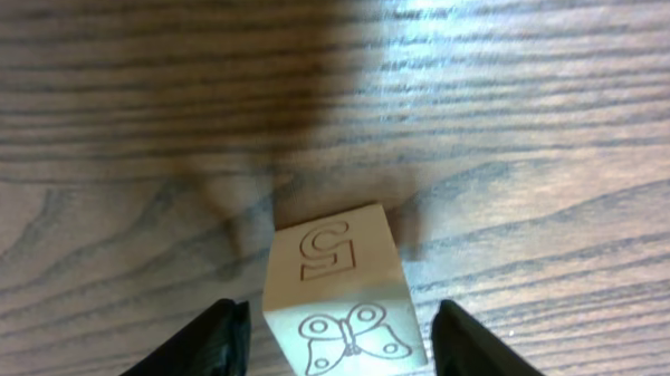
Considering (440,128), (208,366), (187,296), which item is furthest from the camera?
(187,296)

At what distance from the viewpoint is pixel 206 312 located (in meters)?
0.08

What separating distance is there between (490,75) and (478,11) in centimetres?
1.4

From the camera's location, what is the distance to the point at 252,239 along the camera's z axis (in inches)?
4.04

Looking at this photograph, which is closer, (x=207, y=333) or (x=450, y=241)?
(x=207, y=333)

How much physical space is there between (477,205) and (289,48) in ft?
0.21

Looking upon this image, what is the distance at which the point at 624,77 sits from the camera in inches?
3.40

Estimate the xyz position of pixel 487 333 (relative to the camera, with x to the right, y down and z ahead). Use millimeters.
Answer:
(30, 29, 72)

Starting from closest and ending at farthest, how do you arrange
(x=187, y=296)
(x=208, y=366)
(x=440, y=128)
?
(x=208, y=366) < (x=440, y=128) < (x=187, y=296)

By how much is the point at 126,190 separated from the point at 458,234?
9.2 cm

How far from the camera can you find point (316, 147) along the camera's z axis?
0.09m

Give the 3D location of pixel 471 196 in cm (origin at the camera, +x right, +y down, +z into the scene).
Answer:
(3.7, 0.2, 9.9)

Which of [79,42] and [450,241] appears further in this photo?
[450,241]

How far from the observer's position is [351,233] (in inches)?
3.57

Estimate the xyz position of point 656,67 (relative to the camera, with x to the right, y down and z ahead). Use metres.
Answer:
(0.075, -0.028, 0.086)

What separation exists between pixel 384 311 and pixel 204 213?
0.05 m

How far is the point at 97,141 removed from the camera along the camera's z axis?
88mm

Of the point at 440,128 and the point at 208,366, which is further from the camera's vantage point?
the point at 440,128

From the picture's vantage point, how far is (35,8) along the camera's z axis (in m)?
0.07

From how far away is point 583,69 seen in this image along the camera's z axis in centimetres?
8.5

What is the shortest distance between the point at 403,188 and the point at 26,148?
9.6 centimetres

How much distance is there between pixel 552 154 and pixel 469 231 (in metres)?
0.03

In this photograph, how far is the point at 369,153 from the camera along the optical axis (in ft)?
0.30
